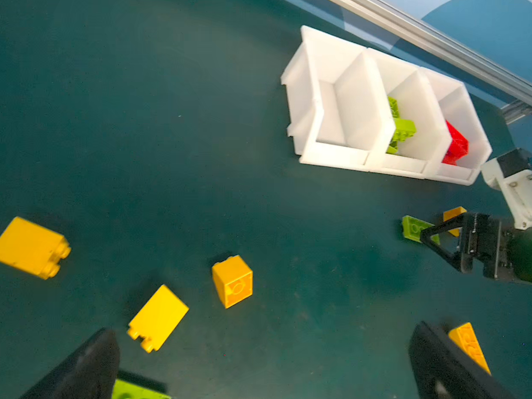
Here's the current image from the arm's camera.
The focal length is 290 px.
What advance is still needed to bring the fingertips level with the yellow cube brick located at (231, 271) (centimeters)? Round it. Format: JSON

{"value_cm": 15}

Along the gripper's forward direction, how far do the fingertips have left to the larger yellow lego located at (31, 248) (centimeters)? Round it. Format: JSON

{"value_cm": 11}

Checking alignment with the larger yellow lego located at (31, 248): does the arm go left or right? Format: JSON

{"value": "left"}

Left or right of the gripper: the yellow cube brick located at (231, 271)? Format: JSON

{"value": "left"}

